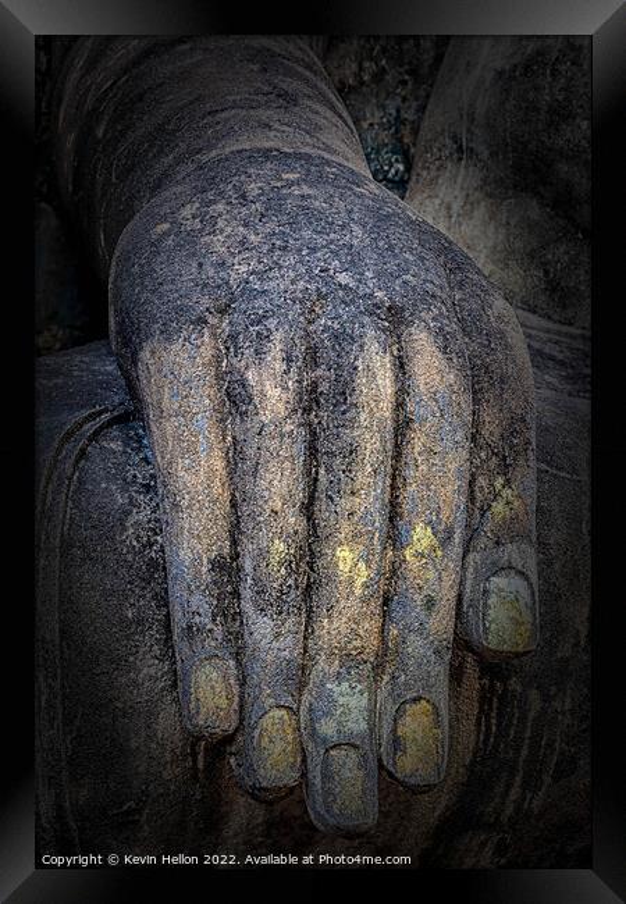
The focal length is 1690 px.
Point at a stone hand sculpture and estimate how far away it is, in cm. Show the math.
Position in the image: (303, 415)
Opposite edges: (198, 42), (415, 787)
Apparent size = √((415 − 198)² + (787 − 42)²) = 776 px
True size ≈ 67.0 cm
Depth = focal length × true size / apparent size = 1690 × 67.0 / 776 = 145.9 cm
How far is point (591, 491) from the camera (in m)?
1.68
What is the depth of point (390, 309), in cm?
146.4
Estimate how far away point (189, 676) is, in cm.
144.4
